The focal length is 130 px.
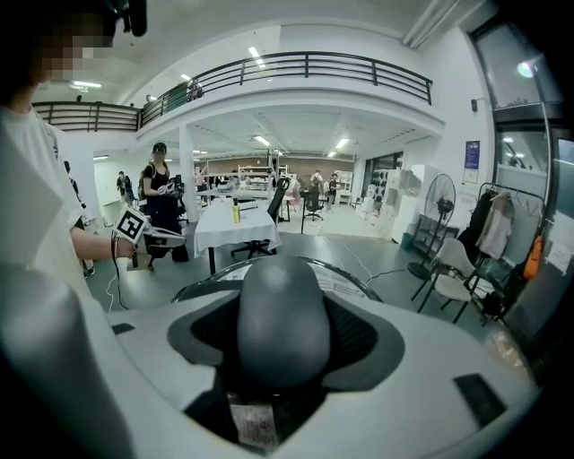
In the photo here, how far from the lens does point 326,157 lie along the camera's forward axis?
5304mm

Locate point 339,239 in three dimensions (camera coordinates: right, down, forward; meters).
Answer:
(1.077, 0.243, 2.565)

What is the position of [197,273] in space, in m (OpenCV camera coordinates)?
(-1.131, 0.602, 1.535)

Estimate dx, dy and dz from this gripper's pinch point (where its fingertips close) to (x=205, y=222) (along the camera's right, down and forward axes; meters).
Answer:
(-0.683, -0.095, 0.979)

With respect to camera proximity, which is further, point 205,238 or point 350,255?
point 350,255

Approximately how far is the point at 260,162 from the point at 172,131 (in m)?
3.500

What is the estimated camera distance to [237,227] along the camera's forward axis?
101.0cm

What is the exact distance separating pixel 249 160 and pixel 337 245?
202.24 inches

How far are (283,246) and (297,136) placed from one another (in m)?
3.952

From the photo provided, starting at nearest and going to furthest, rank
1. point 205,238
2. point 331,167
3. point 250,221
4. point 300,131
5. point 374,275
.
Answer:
point 205,238, point 250,221, point 374,275, point 300,131, point 331,167

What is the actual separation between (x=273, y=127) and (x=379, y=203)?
459.7 cm

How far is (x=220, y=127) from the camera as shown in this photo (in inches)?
126.87

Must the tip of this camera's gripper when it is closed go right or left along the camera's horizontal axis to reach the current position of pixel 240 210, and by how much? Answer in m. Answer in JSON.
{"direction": "left", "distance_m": 0.490}

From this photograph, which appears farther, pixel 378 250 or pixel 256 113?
pixel 256 113

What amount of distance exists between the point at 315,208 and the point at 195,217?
3410 millimetres

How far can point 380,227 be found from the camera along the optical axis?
324.1 cm

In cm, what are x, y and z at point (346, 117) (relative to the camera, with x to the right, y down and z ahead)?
(128.6, -229.1, 222.8)

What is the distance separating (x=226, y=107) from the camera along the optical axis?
74.84 inches

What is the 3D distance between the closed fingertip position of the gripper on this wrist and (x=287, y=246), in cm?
219.6

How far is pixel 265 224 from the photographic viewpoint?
3.537 ft

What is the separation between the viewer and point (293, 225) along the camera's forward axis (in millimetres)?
3616

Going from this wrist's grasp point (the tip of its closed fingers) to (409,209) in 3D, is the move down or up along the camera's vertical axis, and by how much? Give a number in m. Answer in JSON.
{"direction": "up", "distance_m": 0.411}

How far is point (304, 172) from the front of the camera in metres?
5.734

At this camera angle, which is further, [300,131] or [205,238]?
[300,131]

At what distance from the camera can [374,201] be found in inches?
187.95

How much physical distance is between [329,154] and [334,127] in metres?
2.004

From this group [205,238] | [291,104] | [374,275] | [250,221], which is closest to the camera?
[205,238]
